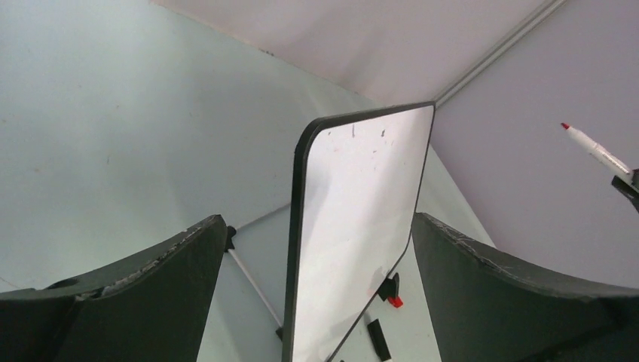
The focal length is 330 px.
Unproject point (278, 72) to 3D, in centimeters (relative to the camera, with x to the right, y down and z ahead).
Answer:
(-7.7, -19.2, 57.1)

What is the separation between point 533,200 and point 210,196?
0.77m

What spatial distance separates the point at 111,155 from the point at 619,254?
2.957ft

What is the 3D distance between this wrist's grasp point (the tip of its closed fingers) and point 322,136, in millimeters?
47

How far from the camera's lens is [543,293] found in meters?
0.06

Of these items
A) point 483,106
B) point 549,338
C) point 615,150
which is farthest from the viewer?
point 483,106

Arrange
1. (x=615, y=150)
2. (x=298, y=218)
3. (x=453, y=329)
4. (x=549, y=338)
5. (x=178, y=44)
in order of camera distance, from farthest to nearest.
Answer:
(x=615, y=150) > (x=178, y=44) > (x=298, y=218) > (x=453, y=329) > (x=549, y=338)

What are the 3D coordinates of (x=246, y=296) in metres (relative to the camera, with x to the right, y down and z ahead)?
(-0.067, 0.101, 0.284)

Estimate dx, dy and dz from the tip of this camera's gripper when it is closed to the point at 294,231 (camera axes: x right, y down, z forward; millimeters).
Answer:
(-13, 8, 23)

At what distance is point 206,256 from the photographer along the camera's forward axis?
12.4cm

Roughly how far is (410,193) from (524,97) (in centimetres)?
61.3

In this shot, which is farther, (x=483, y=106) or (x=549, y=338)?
(x=483, y=106)

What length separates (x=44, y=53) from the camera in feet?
0.96

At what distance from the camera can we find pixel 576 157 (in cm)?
72.5

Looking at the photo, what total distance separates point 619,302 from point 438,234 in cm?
6.9

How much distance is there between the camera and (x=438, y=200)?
721 mm

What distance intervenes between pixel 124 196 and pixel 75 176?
3.7cm

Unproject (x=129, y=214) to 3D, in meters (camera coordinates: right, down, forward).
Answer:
(-0.155, 0.027, 0.260)

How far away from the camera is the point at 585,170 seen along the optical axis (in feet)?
2.33

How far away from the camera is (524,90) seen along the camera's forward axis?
80.9cm

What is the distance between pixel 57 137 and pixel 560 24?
99.1 centimetres

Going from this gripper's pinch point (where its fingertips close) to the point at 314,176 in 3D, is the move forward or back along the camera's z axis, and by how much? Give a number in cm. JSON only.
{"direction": "forward", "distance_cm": 2.3}

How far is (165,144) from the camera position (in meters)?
0.32

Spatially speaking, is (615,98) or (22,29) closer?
(22,29)

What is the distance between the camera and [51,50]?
11.87 inches

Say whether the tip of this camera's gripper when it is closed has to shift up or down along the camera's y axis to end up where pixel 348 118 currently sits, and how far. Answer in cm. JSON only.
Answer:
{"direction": "up", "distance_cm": 5.6}
